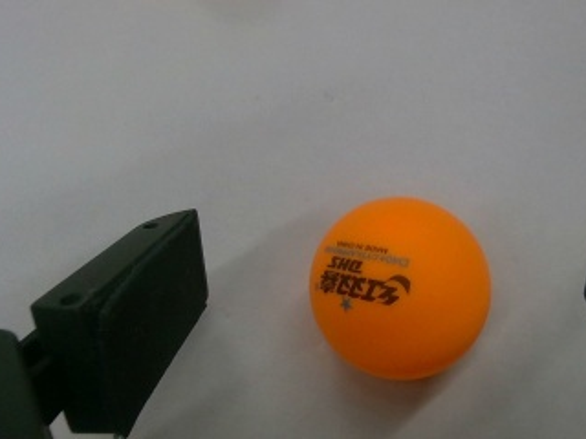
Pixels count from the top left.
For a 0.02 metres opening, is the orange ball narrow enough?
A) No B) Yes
A)
